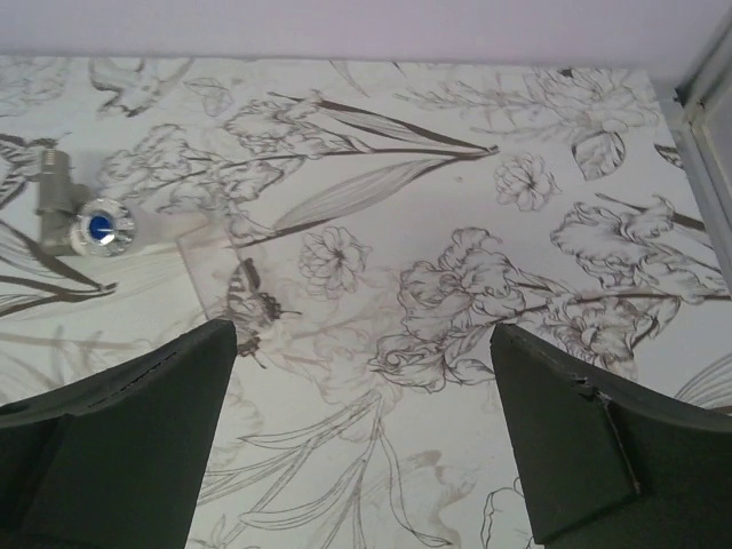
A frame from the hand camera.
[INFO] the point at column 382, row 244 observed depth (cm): 35.2
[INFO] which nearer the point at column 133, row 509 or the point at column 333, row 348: point at column 133, row 509
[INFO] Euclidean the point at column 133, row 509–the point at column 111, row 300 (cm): 28.8
